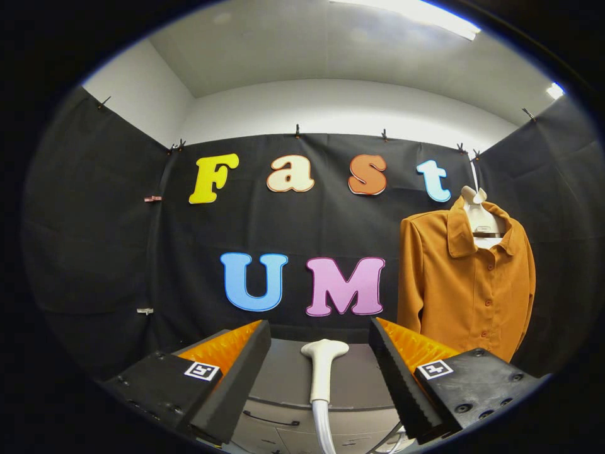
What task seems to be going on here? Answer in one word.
Steaming

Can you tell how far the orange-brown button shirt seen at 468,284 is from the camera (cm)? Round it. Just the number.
33

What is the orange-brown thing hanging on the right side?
It is a collared shirt with buttons down the front.

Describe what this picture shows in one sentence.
A two-jawed gripper faces a white handheld tool with a hose on a counter, with an orange-brown shirt hanging to the right and colorful letters spelling "Fast UM" on a black curtain behind.

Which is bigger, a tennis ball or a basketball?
A basketball is bigger than a tennis ball.

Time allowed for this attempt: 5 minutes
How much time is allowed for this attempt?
5 minutes

